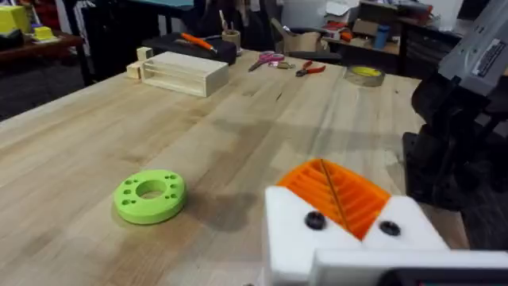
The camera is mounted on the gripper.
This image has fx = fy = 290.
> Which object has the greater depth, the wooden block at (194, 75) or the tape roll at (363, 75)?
the tape roll
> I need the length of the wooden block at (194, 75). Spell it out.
twenty-one centimetres
